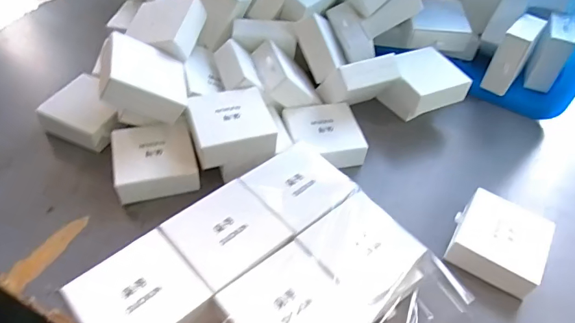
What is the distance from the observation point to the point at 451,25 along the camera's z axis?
2.173 feet

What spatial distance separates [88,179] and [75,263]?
12.0cm

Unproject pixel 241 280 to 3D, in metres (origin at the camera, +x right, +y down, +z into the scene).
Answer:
(-0.040, 0.105, 0.378)

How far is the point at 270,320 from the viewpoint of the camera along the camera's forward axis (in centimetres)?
35.5

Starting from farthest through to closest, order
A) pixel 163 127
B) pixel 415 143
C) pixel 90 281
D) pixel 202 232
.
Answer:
pixel 415 143 → pixel 163 127 → pixel 202 232 → pixel 90 281

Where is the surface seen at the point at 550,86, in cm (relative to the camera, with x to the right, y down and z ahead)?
(40.9, -11.6, 66.7)

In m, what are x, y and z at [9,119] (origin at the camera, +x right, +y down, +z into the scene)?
(-0.437, -0.066, 0.674)

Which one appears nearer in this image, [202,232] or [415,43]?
[202,232]

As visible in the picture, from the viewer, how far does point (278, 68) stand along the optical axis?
574 millimetres

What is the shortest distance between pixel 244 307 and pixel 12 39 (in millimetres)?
672

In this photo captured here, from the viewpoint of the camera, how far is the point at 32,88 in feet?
2.436

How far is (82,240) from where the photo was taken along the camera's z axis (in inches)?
18.49

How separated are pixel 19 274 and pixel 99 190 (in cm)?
12.6

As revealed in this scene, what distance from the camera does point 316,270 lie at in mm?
385

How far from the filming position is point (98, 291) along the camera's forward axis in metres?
0.359

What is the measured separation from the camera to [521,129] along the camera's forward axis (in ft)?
2.140

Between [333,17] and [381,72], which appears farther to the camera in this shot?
[333,17]

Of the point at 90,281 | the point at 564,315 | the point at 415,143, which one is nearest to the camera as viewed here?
the point at 90,281

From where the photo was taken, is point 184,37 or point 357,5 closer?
point 184,37

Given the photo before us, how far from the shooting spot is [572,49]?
2.070 ft

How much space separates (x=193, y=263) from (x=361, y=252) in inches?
6.13

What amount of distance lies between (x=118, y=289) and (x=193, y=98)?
25.6 centimetres

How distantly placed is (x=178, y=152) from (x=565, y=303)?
47.0cm
